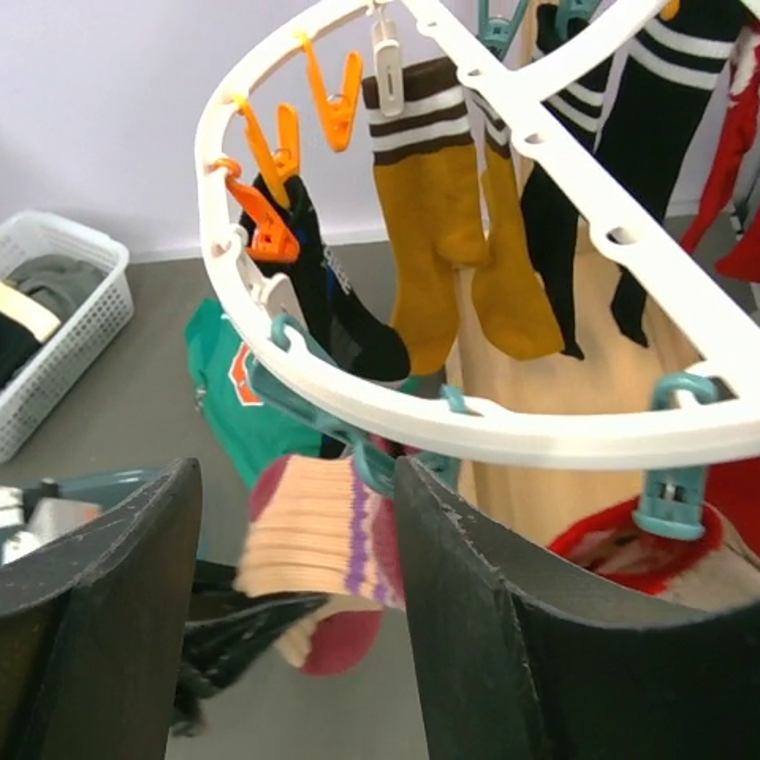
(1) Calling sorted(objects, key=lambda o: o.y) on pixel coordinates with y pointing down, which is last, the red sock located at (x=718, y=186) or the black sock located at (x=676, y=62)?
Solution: the red sock
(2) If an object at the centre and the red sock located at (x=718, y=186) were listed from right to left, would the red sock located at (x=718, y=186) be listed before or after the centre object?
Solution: before
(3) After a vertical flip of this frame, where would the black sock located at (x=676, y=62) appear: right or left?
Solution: right
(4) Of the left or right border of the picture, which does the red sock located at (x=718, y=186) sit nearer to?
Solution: right
